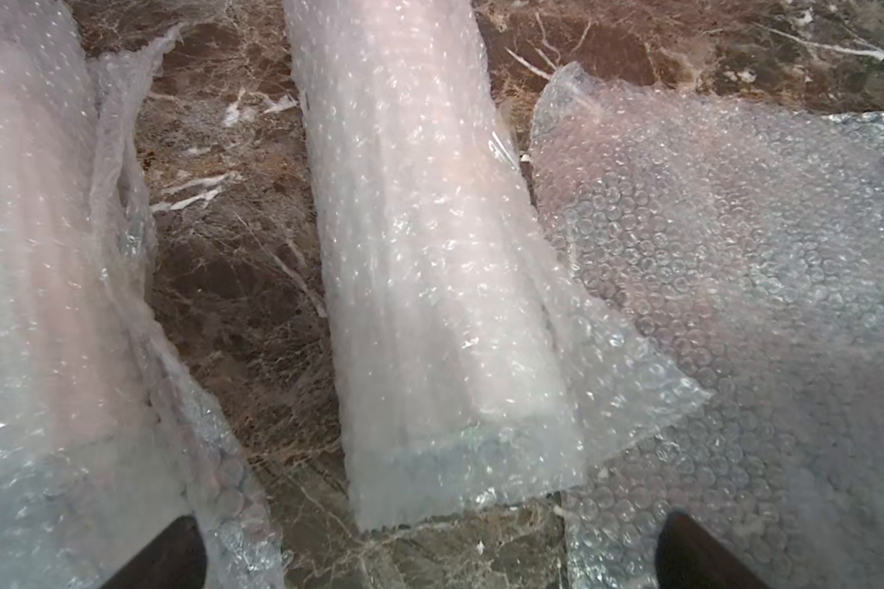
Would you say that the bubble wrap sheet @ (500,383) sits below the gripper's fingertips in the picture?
no
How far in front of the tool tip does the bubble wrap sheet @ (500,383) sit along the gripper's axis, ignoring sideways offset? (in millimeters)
69
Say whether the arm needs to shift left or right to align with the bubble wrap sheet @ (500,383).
right
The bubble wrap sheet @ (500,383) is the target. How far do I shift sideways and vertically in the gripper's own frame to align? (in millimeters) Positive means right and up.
(25, -21)
